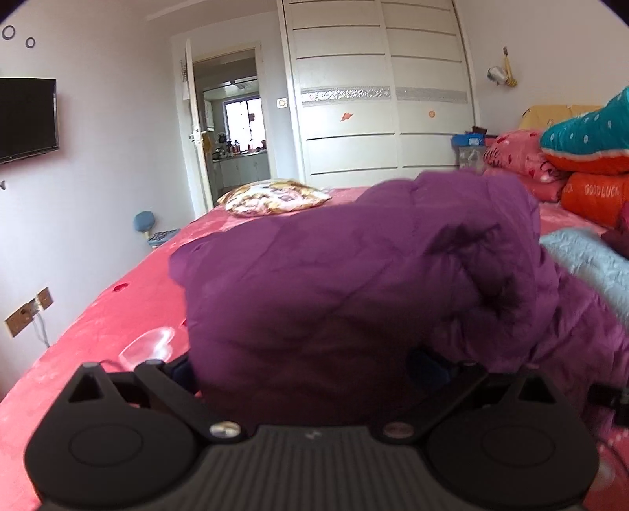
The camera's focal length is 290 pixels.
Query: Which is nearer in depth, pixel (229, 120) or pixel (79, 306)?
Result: pixel (79, 306)
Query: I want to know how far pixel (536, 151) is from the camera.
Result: 0.87 m
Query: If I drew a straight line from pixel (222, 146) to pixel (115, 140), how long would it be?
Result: 1.73 m
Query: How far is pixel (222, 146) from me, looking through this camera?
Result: 3.11 m
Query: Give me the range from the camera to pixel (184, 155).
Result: 2.45 m
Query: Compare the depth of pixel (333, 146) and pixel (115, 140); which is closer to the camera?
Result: pixel (115, 140)
